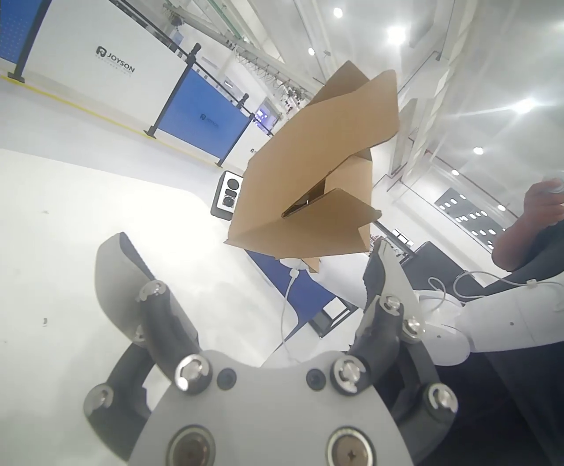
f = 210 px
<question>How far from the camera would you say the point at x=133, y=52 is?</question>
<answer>about 2.23 m</answer>
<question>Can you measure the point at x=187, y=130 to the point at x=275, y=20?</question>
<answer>about 4.17 m</answer>
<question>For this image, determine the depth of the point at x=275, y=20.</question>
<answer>about 4.87 m</answer>
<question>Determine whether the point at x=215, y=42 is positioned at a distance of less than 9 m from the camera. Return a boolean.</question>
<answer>true</answer>
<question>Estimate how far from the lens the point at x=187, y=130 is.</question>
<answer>about 3.29 m</answer>
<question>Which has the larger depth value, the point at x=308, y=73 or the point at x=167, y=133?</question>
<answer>the point at x=308, y=73</answer>
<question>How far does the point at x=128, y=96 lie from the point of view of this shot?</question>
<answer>about 2.53 m</answer>
